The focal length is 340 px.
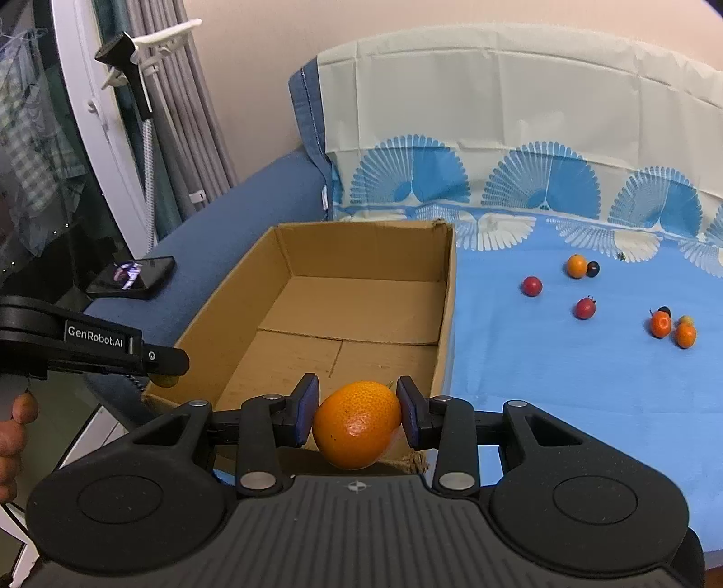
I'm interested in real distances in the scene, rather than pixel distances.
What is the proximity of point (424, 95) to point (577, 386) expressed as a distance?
61.2cm

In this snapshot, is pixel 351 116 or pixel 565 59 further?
pixel 351 116

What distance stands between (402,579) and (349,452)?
7.4cm

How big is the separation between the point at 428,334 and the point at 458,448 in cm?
37.0

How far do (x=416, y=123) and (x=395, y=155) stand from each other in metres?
0.09

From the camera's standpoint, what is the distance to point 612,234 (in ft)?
1.76

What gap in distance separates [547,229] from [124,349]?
70.6 centimetres

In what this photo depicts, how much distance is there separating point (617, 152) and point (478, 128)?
0.32 meters

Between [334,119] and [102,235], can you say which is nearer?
[334,119]

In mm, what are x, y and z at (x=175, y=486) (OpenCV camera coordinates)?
(-35, 35, 50)

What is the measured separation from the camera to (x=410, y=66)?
58.1cm

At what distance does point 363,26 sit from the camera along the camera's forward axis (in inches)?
26.10

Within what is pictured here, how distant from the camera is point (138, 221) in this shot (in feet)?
3.31

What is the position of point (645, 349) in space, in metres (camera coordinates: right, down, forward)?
(0.414, 0.067, 0.352)

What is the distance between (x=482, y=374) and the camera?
404 mm

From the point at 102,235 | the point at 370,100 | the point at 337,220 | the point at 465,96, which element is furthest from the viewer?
the point at 102,235

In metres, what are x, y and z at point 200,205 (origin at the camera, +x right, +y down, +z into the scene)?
(-0.459, -0.284, 0.880)

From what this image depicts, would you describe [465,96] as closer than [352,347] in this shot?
No

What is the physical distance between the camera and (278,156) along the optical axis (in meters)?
1.02

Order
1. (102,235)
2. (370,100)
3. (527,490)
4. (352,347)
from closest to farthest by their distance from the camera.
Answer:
(527,490) < (352,347) < (370,100) < (102,235)

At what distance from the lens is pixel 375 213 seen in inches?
30.22

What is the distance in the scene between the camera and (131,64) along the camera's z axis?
52.6cm

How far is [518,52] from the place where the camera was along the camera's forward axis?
486 millimetres
